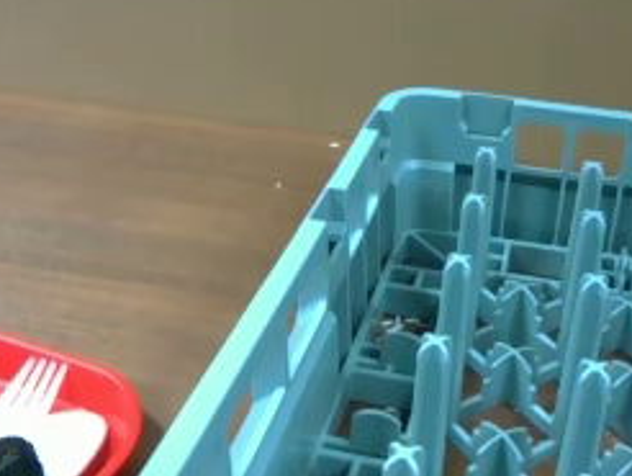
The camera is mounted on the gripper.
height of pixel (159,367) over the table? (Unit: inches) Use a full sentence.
Pixel (159,367) is 0.0 in above the table.
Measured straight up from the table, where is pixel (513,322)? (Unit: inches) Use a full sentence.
Measured up from the table, pixel (513,322) is at 0.9 in.
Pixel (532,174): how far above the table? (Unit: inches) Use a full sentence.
Relative to the table, the height of pixel (532,174) is 2.5 in.
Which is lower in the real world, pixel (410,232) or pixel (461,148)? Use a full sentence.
The one that's lower is pixel (410,232).
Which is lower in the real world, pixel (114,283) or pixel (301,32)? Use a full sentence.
Of pixel (114,283) and pixel (301,32), pixel (114,283) is lower.
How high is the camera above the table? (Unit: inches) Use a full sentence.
The camera is 10.4 in above the table.
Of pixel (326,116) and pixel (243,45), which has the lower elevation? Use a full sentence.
Of pixel (326,116) and pixel (243,45), pixel (326,116) is lower.
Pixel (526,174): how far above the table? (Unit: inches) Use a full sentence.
Measured up from the table, pixel (526,174) is at 2.5 in.
